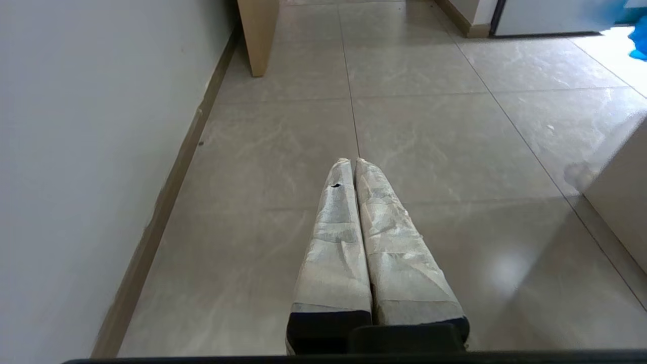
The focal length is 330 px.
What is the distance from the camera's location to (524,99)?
4.479 ft

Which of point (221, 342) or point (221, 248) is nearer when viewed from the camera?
point (221, 342)

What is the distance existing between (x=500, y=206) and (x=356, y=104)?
690 millimetres

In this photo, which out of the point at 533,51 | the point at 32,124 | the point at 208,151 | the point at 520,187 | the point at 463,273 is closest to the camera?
the point at 32,124

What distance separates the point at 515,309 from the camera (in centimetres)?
76.3

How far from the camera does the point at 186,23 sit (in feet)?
3.92

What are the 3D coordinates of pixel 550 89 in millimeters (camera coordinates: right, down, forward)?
(983, -424, 1414)

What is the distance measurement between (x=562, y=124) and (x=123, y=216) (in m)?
1.49

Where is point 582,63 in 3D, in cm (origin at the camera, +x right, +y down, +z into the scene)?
(124.1, -58.9, 156.0)

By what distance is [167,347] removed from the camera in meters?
0.73

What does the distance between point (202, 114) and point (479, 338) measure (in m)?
1.18

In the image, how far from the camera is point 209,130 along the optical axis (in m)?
1.29

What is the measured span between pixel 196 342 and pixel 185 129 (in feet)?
2.35

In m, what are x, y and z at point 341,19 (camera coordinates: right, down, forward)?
(0.113, -1.048, 2.050)

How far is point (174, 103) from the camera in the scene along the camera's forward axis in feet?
3.49

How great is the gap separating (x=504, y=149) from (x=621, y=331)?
620mm

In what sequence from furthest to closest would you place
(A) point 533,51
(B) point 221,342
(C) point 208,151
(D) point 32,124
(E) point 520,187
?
(A) point 533,51
(C) point 208,151
(E) point 520,187
(B) point 221,342
(D) point 32,124

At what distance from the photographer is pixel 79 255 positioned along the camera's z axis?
629 millimetres

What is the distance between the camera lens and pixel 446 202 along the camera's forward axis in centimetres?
99.3

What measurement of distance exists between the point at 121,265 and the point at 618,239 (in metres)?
1.27

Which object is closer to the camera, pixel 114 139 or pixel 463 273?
pixel 114 139

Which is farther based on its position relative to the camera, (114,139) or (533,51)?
(533,51)

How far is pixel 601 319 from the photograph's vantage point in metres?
0.74
